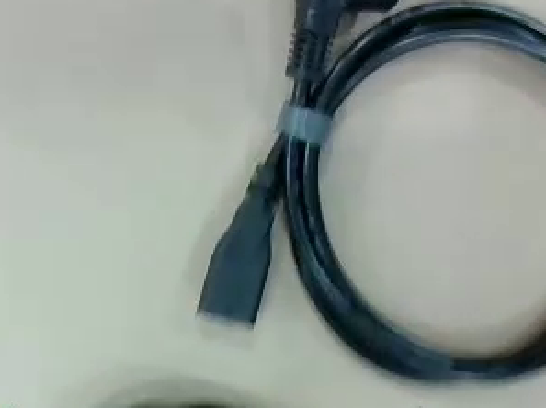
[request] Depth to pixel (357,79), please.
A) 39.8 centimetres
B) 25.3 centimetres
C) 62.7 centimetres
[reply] B
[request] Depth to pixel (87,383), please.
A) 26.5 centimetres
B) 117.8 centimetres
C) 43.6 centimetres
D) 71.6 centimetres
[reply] A
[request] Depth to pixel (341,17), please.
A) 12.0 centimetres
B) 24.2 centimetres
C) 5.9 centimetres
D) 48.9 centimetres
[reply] B
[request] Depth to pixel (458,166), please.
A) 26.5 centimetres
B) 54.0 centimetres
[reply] A
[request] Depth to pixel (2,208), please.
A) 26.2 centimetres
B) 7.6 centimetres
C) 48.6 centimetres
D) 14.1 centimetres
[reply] A
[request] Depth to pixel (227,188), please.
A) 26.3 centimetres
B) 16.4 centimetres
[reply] A
